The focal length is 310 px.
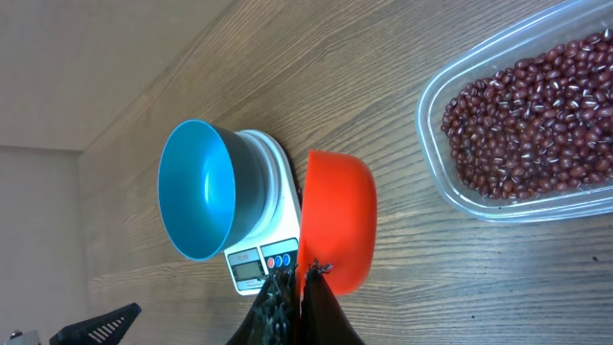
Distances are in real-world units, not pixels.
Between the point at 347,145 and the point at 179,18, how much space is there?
361mm

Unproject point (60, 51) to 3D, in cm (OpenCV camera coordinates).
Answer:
(-40.8, -20.1, 51.6)

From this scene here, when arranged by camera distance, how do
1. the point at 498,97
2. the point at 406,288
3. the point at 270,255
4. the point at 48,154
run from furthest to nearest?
the point at 48,154 → the point at 270,255 → the point at 406,288 → the point at 498,97

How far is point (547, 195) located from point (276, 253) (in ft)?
0.94

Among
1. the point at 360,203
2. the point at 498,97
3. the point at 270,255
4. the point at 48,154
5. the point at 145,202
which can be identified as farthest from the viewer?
the point at 48,154

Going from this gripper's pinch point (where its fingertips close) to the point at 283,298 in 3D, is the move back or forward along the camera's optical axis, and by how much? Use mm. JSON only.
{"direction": "back", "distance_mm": 22}

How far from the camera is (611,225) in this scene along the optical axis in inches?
8.60

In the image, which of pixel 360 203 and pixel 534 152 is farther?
pixel 534 152

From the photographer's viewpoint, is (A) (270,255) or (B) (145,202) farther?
(B) (145,202)

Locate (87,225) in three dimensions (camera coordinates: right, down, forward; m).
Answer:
(-0.637, 0.160, 0.907)

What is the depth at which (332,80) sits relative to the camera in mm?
367

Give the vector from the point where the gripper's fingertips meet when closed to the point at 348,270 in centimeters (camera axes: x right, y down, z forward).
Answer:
(1.5, -0.2, 0.9)

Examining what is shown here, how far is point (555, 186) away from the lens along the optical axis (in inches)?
8.07

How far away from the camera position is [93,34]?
49.6 centimetres

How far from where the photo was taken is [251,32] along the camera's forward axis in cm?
45.8

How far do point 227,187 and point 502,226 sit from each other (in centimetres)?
32.4

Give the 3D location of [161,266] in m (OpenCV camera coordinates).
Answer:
(-0.287, 0.193, 0.624)

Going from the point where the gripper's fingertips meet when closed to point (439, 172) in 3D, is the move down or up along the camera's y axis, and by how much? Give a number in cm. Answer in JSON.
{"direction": "up", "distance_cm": 3.4}

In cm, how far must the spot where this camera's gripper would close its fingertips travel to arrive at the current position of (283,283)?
1.5

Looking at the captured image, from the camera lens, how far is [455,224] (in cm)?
28.2

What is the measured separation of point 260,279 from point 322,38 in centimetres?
32.0

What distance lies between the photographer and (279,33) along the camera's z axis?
0.42 metres

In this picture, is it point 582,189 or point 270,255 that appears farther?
point 270,255

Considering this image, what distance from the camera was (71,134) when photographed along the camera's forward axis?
804 mm

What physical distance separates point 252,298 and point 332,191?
402 mm

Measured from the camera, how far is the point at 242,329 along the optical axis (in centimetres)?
6.0

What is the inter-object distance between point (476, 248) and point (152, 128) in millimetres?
624
